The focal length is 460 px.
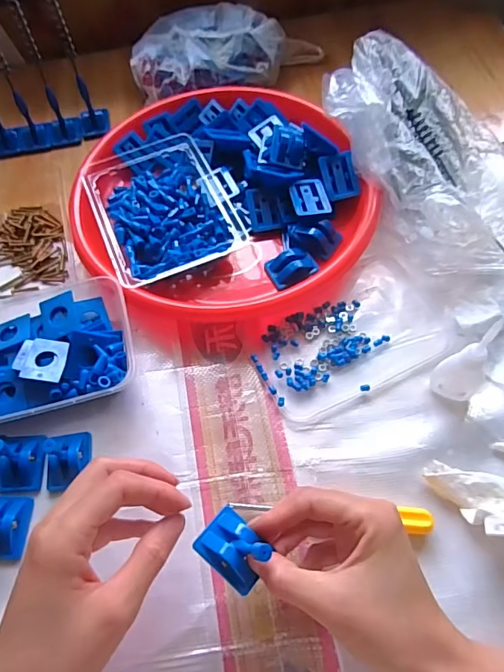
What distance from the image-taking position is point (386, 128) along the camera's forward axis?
16.48 inches

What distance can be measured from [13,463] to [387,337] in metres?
0.325

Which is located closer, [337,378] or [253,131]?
[337,378]

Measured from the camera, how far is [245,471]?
1.169 feet

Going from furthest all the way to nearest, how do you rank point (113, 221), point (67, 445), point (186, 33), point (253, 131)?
1. point (186, 33)
2. point (253, 131)
3. point (113, 221)
4. point (67, 445)

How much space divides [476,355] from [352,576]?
177mm

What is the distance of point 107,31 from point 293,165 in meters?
0.415

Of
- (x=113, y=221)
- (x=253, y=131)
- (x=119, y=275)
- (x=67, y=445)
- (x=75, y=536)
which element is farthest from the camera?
(x=253, y=131)

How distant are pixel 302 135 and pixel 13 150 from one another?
1.139 feet

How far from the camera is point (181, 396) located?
15.48 inches

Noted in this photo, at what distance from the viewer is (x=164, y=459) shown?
0.365 meters

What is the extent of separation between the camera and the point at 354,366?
1.305ft

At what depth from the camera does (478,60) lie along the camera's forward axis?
61.8 centimetres

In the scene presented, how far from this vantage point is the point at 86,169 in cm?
48.9

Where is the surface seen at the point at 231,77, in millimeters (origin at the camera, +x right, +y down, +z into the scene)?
(-24, -304, 559)

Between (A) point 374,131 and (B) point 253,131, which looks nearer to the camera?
(A) point 374,131

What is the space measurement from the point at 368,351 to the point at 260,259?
0.143 meters

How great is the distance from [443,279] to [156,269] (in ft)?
0.868

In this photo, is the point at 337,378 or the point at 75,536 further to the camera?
the point at 337,378

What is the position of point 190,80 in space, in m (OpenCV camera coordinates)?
(-0.071, -0.294, 0.544)

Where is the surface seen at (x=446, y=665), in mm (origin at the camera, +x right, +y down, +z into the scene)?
(101, 172, 234)

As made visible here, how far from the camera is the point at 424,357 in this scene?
1.311 feet

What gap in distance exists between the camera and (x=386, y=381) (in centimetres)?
39.2
